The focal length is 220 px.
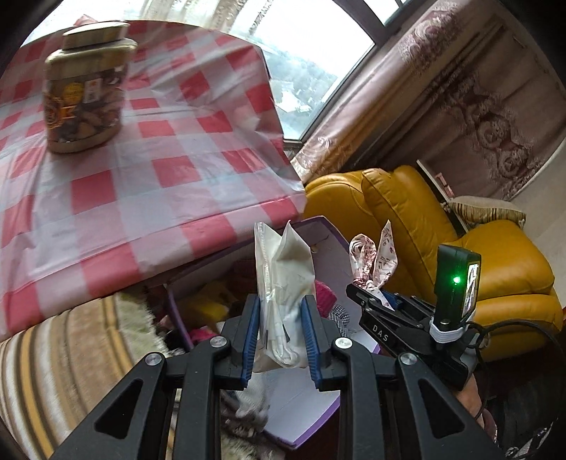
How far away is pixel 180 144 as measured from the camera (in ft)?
0.906

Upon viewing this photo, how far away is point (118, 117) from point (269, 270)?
0.312 m

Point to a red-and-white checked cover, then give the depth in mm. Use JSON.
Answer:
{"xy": [142, 170], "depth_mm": 220}

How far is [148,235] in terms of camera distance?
18.7cm

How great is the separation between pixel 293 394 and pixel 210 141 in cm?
43.1

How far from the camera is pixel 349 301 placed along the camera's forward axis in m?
0.407

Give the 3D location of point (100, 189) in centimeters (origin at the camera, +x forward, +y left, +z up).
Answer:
(17.8, 20.0, 6.2)

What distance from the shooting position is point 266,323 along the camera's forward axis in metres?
0.107

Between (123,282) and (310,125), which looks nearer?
(123,282)

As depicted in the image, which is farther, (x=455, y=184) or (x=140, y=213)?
(x=455, y=184)

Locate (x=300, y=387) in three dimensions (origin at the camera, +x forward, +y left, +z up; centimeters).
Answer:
(30.8, -3.5, -24.0)

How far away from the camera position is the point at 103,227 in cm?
16.4

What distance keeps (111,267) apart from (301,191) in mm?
292

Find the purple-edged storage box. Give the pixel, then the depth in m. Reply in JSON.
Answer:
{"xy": [329, 241], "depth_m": 0.412}

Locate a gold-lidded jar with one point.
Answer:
[85,88]

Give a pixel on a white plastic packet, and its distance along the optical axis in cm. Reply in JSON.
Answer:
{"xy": [283, 276], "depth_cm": 12.2}

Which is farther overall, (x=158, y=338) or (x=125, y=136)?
(x=125, y=136)

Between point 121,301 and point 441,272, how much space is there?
26.9 centimetres

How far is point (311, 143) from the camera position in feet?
3.785

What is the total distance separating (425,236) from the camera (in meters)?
0.509

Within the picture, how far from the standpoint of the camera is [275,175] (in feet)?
1.084
